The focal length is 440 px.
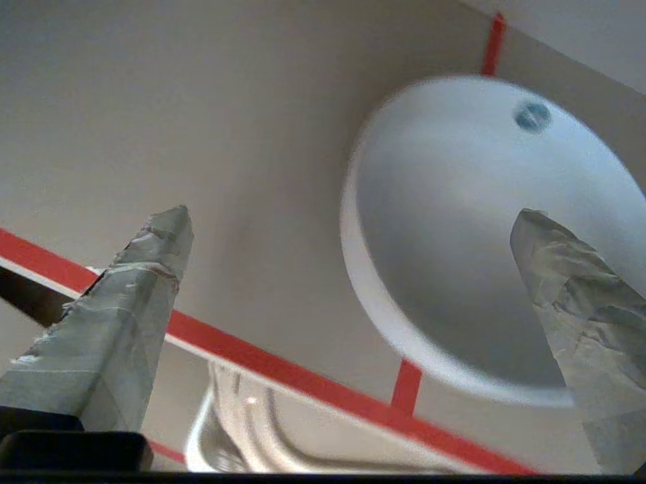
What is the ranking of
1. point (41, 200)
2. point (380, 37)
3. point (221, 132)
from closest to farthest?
point (41, 200)
point (221, 132)
point (380, 37)

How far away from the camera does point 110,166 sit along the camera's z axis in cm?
18.0

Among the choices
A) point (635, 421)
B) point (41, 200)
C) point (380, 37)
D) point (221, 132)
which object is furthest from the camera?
point (380, 37)

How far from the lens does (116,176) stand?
17.9 centimetres

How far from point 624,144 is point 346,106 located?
183mm

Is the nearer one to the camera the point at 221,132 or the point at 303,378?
the point at 303,378

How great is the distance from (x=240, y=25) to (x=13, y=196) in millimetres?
139

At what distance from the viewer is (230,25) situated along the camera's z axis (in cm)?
22.8

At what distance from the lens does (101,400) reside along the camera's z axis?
73 mm

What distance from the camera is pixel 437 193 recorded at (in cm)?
18.7

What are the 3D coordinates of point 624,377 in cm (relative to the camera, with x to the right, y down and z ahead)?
(5.5, 2.5, 7.9)

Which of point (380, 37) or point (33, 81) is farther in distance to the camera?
point (380, 37)

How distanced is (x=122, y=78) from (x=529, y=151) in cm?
18.2

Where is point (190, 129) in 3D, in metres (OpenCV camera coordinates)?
(-0.060, -0.051, 0.196)

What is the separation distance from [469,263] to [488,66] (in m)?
0.15

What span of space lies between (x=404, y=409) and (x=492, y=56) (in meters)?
0.23

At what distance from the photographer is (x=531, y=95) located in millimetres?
175

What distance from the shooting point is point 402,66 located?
9.92 inches

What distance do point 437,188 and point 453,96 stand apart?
38mm

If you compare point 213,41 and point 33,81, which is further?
point 213,41

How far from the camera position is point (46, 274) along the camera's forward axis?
0.16 meters

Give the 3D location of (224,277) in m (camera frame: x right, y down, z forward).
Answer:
(-0.040, 0.014, 0.174)

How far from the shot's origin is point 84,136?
182 millimetres
